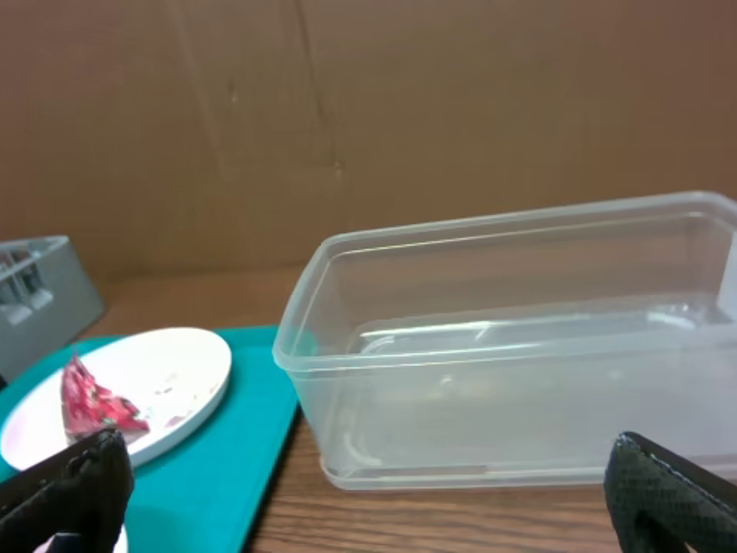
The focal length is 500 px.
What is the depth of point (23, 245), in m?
0.620
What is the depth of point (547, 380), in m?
0.261
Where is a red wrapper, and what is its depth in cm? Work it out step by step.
Pixel: (99, 409)
Opposite edges: (69, 441), (111, 392)
Apparent span = sqrt((111 - 69)^2 + (441 - 392)^2) = 65 px
Real span ≈ 5.0 cm
Distance from the camera = focal length * real span / apparent span = 500 * 5.0 / 65 = 38.5 cm
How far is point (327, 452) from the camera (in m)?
0.314
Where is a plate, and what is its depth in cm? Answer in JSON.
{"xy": [163, 367], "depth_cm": 47.2}
